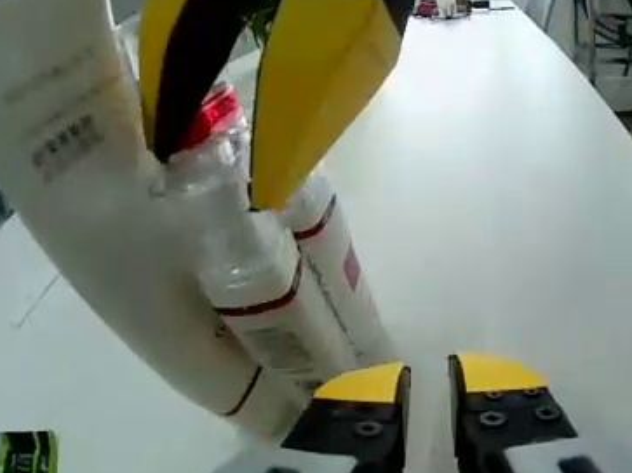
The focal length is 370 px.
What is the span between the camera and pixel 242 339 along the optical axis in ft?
0.380

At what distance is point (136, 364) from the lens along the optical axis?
0.212 metres

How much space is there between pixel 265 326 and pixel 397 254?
0.129 m

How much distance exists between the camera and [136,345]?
0.348 ft

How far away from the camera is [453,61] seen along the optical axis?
0.522 meters

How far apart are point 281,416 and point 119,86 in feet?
0.457

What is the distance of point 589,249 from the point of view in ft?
0.538

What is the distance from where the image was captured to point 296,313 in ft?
0.365

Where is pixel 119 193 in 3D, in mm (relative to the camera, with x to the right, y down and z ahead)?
(-56, -9, 92)

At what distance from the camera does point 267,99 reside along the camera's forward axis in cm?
6.8

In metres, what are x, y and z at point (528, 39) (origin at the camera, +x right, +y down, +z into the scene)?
(0.402, -0.391, 0.560)

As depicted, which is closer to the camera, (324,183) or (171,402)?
(324,183)

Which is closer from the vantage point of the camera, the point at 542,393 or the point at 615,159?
the point at 542,393

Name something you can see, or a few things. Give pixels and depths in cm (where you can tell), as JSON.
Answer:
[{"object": "white table", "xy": [551, 206], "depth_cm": 20.2}, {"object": "tall white tube", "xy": [54, 162]}]

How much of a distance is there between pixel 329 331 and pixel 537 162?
0.716 feet

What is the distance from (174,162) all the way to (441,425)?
0.138 meters

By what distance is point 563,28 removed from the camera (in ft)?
4.784

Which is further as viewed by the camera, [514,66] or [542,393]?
[514,66]
